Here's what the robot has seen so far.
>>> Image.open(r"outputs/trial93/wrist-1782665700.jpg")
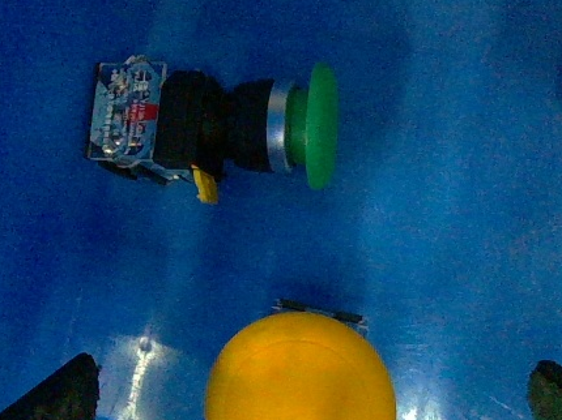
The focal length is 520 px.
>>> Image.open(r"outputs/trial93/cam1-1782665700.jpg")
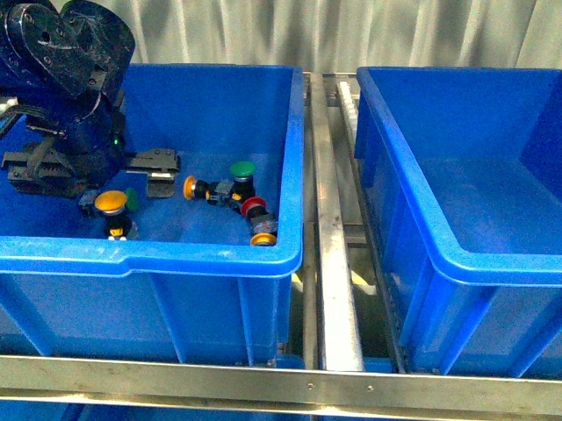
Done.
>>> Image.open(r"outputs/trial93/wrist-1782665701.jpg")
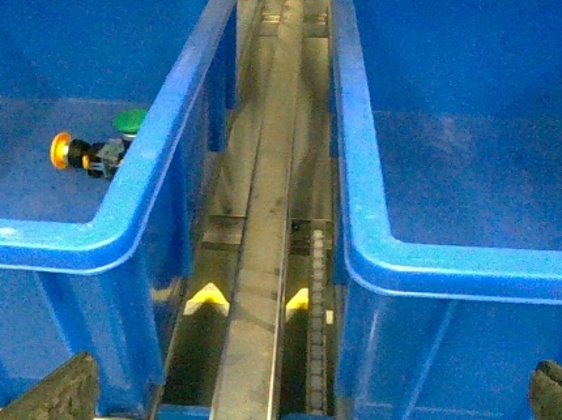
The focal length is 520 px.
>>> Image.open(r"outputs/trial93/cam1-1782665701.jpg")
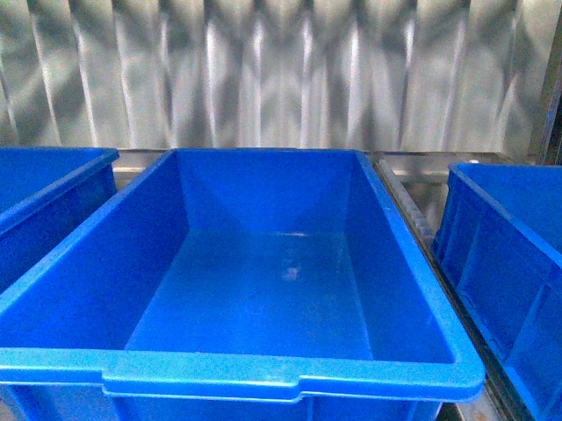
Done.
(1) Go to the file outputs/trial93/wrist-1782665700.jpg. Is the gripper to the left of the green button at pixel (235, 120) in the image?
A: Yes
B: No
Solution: B
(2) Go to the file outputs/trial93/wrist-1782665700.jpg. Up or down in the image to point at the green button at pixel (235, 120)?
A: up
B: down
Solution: A
